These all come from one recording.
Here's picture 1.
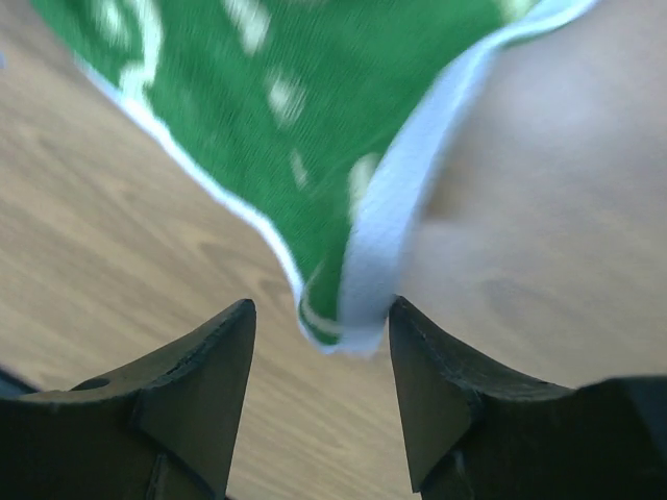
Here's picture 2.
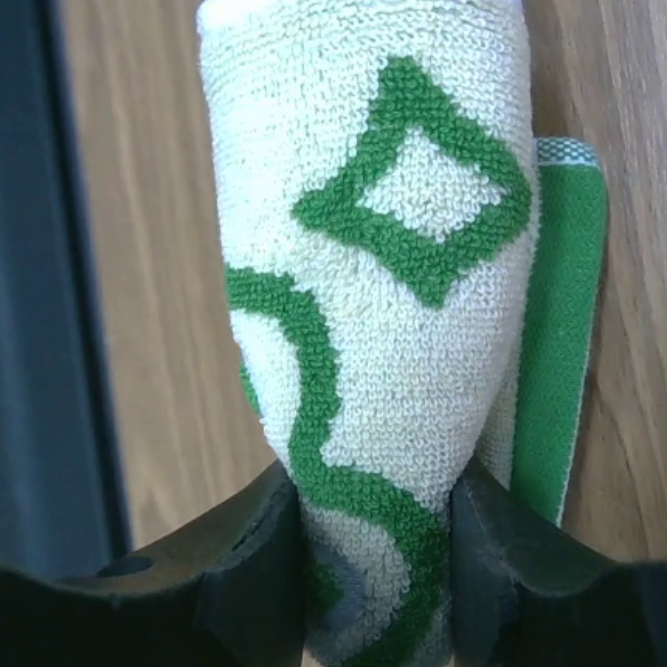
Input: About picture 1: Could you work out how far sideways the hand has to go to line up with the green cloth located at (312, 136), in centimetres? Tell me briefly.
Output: Approximately 0.4 cm left.
